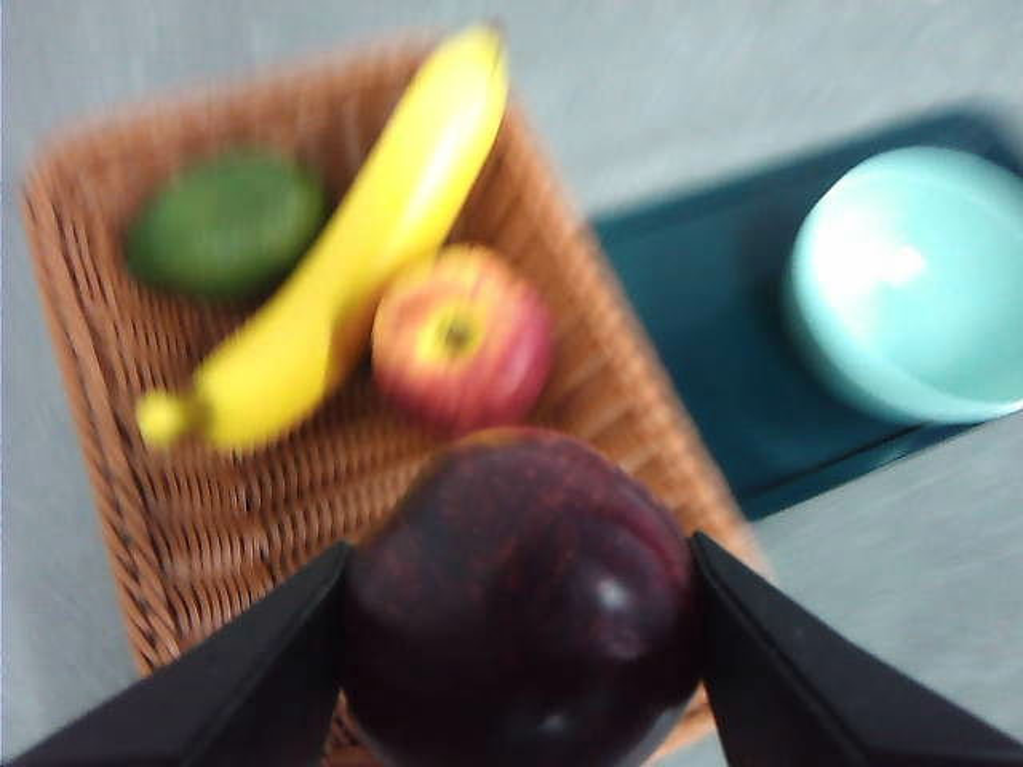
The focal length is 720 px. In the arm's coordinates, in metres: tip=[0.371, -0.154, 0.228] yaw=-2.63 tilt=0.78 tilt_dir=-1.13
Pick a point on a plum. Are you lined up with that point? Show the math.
Plum: at (520, 601)
Going straight down, the gripper lands at: (529, 558)
Error right in the picture: about -0.002 m
Error up in the picture: about -0.010 m
Picture right, in the arm's axes = (cos(yaw), sin(yaw)) = (cos(-2.63), sin(-2.63)) = (-0.872, -0.490)
Picture up, in the arm's axes = (-sin(yaw), cos(yaw)) = (0.490, -0.872)
Move = error right * picture right + error up * picture up = -0.002 * (-0.872, -0.490) + (-0.010) * (0.490, -0.872) = (-0.003, 0.010) m
Target = tip + move = (0.371, -0.154) + (-0.003, 0.010) = (0.368, -0.144) m
Distance to move = sqrt((-0.003)^2 + 0.010^2) = 0.010 m
Lined up (within 0.02 m)? 0.010 < 0.02, so yes
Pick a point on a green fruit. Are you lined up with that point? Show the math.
Green fruit: at (224, 224)
Going straight down, the gripper lands at: (529, 558)
Error right in the picture: about -0.109 m
Error up in the picture: about 0.151 m
Picture right, in the arm's axes = (cos(yaw), sin(yaw)) = (cos(-2.63), sin(-2.63)) = (-0.872, -0.490)
Picture up, in the arm's axes = (-sin(yaw), cos(yaw)) = (0.490, -0.872)
Move = error right * picture right + error up * picture up = -0.109 * (-0.872, -0.490) + 0.151 * (0.490, -0.872) = (0.169, -0.078) m
Target = tip + move = (0.371, -0.154) + (0.169, -0.078) = (0.540, -0.232) m
Distance to move = sqrt(0.169^2 + (-0.078)^2) = 0.186 m
Lined up (within 0.02 m)? 0.186 >= 0.02, so no
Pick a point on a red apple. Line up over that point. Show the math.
Red apple: at (464, 336)
Going straight down, the gripper lands at: (529, 558)
Error right in the picture: about -0.015 m
Error up in the picture: about 0.100 m
Picture right, in the arm's axes = (cos(yaw), sin(yaw)) = (cos(-2.63), sin(-2.63)) = (-0.872, -0.490)
Picture up, in the arm's axes = (-sin(yaw), cos(yaw)) = (0.490, -0.872)
Move = error right * picture right + error up * picture up = -0.015 * (-0.872, -0.490) + 0.100 * (0.490, -0.872) = (0.062, -0.080) m
Target = tip + move = (0.371, -0.154) + (0.062, -0.080) = (0.433, -0.234) m
Distance to move = sqrt(0.062^2 + (-0.080)^2) = 0.101 m
Lined up before moving (within 0.02 m)? 0.101 >= 0.02, so no
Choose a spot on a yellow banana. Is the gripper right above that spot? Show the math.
Yellow banana: at (346, 274)
Going straight down, the gripper lands at: (529, 558)
Error right in the picture: about -0.062 m
Error up in the picture: about 0.135 m
Picture right, in the arm's axes = (cos(yaw), sin(yaw)) = (cos(-2.63), sin(-2.63)) = (-0.872, -0.490)
Picture up, in the arm's axes = (-sin(yaw), cos(yaw)) = (0.490, -0.872)
Move = error right * picture right + error up * picture up = -0.062 * (-0.872, -0.490) + 0.135 * (0.490, -0.872) = (0.120, -0.087) m
Target = tip + move = (0.371, -0.154) + (0.120, -0.087) = (0.491, -0.241) m
Distance to move = sqrt(0.120^2 + (-0.087)^2) = 0.148 m
Lined up (within 0.02 m)? 0.148 >= 0.02, so no
